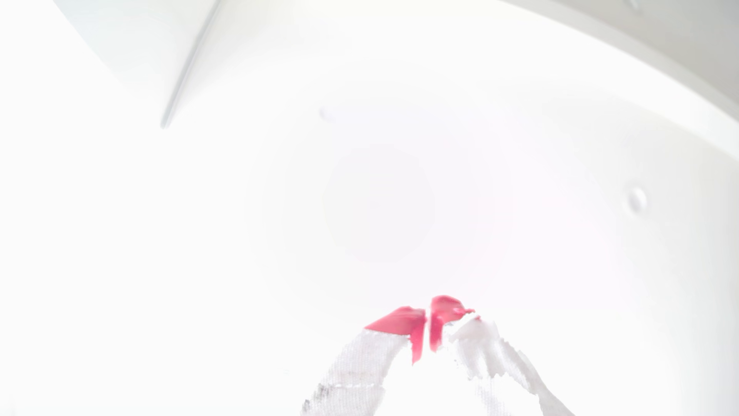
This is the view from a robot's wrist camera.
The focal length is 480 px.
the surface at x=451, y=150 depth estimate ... 22.0 centimetres
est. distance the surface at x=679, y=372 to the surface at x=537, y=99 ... 18.7 centimetres
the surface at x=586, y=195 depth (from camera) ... 22.6 centimetres
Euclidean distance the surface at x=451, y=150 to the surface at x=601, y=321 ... 12.0 centimetres
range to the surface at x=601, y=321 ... 22.3 centimetres
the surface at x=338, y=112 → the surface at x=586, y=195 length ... 13.0 centimetres
